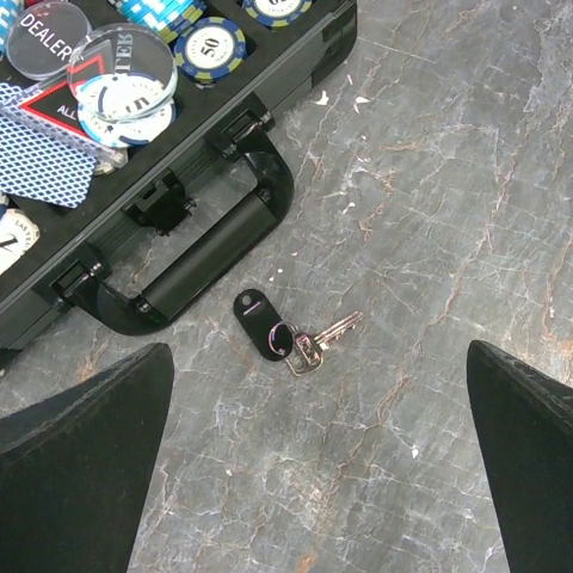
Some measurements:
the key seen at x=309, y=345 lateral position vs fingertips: left 5 millimeters
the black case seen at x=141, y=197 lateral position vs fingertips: left 93 millimeters
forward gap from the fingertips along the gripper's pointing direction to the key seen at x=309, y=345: 88 millimeters
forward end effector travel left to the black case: 129 millimeters
